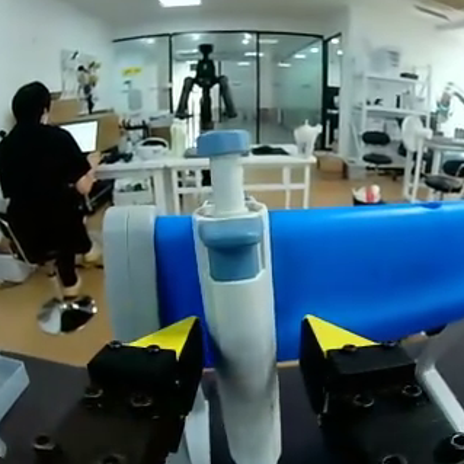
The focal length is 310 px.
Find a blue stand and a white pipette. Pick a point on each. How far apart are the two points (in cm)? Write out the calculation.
Blue stand: pixel (396, 261), depth: about 13.0 cm
White pipette: pixel (236, 322), depth: about 9.3 cm
Gap in the image plane: about 7.3 cm
Depth gap = 13.0 - 9.3 = 3.7 cm
Total distance = sqrt(gap in the image plane^2 + depth gap^2) = sqrt(7.3^2 + 3.7^2) = 8.2 cm
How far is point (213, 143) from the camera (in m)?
0.10
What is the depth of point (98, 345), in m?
1.28
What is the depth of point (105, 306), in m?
1.57
